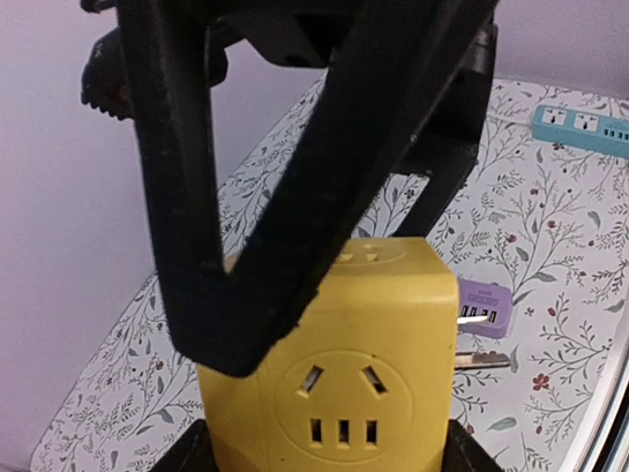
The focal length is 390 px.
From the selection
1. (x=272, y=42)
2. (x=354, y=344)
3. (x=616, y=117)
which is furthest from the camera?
(x=616, y=117)

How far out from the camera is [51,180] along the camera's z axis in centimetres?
52.5

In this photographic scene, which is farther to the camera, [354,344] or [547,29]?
[547,29]

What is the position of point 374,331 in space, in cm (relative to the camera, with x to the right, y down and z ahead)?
(1.2, 1.9, 7.8)

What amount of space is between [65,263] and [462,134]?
0.654m

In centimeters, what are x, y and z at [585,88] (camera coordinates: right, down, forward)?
(45.8, -25.3, 52.6)

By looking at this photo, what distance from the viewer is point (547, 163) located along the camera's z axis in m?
0.477

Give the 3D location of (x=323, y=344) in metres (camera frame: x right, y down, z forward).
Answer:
(0.002, 0.022, 0.079)

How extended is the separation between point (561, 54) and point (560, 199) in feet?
1.043

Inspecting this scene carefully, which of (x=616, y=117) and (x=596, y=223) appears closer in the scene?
(x=596, y=223)

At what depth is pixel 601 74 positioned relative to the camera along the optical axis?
1.700 ft

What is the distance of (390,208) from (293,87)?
42.8cm

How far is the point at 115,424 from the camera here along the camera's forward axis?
53.2 cm

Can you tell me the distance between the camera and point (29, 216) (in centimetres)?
51.1

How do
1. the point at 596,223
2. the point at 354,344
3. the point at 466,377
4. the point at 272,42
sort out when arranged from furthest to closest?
the point at 596,223
the point at 466,377
the point at 272,42
the point at 354,344

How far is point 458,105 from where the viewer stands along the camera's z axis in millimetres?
120

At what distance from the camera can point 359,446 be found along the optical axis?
0.081 meters

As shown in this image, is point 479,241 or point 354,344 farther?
point 479,241

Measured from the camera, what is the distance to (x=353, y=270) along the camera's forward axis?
8.6cm

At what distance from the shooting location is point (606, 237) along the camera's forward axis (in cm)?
38.1

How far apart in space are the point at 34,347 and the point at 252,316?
0.726 m

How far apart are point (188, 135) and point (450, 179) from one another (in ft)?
0.370

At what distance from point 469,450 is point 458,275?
0.397 metres
